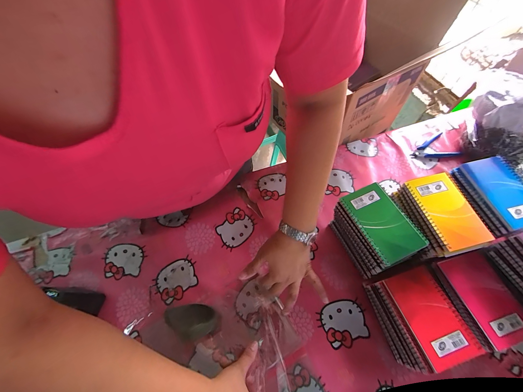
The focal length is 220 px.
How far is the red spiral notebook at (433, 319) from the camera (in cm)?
35.6
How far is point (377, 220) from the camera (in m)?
0.38
